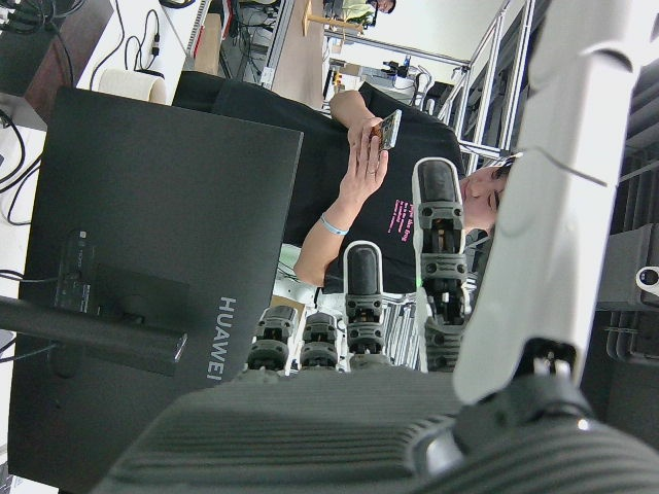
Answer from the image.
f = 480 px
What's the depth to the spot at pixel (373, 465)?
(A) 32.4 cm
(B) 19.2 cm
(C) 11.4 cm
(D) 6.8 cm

D

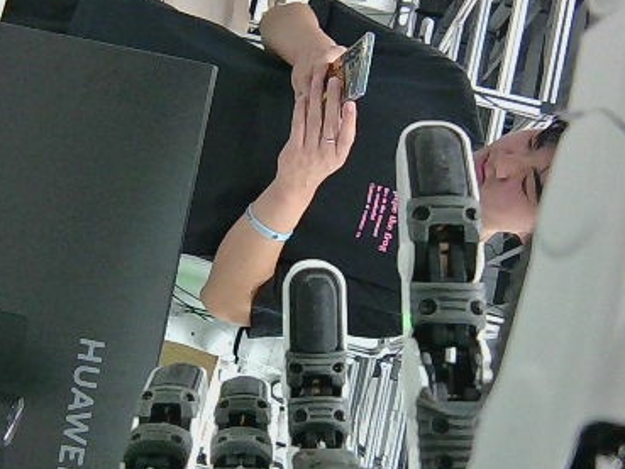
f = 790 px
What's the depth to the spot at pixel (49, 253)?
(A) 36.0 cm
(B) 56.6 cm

B

